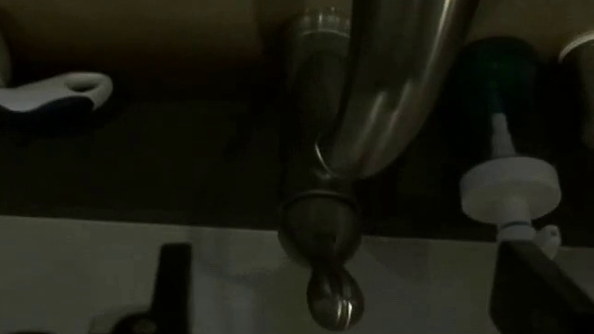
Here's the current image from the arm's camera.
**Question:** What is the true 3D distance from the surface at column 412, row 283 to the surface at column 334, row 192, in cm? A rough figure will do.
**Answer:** about 14 cm

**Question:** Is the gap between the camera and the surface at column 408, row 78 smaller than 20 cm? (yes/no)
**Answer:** no

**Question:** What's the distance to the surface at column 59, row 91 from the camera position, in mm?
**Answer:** about 463 mm

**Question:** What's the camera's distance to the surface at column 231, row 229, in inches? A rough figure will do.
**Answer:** about 20 in

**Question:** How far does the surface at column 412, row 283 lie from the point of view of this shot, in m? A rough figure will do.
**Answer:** about 0.49 m

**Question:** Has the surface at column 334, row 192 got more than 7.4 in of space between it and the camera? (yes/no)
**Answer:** yes

